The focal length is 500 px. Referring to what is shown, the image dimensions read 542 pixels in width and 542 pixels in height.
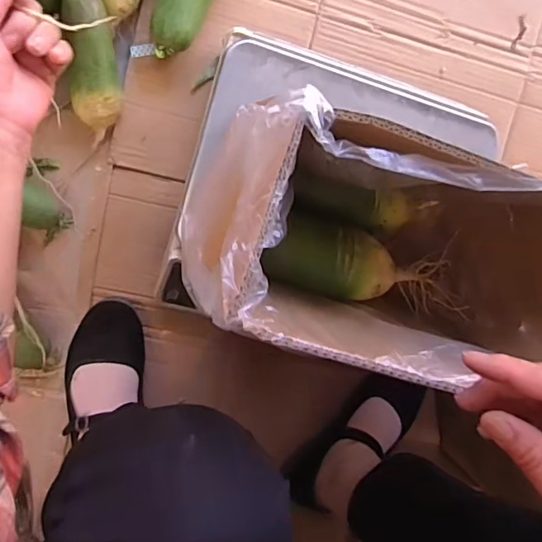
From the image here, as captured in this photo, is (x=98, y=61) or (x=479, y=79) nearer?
(x=98, y=61)

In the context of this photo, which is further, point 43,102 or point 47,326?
point 47,326

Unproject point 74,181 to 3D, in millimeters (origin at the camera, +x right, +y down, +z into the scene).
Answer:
(-235, -108, 574)

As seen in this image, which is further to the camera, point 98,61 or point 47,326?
point 47,326

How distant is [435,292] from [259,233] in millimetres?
258

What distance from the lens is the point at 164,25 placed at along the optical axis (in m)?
0.516

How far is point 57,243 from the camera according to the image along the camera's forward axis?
59.0 cm

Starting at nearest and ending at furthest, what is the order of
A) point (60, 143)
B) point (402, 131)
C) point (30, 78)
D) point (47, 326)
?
point (402, 131)
point (30, 78)
point (60, 143)
point (47, 326)

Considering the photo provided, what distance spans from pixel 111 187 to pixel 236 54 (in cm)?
21.8

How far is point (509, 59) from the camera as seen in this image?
68.2cm

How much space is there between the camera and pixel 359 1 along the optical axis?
60.8 cm

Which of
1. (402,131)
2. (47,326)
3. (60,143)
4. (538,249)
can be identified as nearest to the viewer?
(402,131)

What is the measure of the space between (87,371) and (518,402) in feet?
1.558

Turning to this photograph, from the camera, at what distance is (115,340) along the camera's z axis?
637 mm

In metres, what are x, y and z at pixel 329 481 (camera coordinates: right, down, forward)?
(0.067, 0.250, 0.646)

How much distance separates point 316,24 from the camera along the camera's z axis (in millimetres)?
603

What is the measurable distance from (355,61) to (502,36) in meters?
0.213

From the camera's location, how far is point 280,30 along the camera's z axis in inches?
23.33

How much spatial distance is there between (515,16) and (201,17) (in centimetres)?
42.8

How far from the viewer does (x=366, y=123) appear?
0.275 m

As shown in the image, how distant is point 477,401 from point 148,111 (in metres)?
0.460

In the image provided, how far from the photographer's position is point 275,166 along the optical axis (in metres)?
0.272

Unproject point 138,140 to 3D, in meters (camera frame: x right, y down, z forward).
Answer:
(-0.160, -0.157, 0.577)
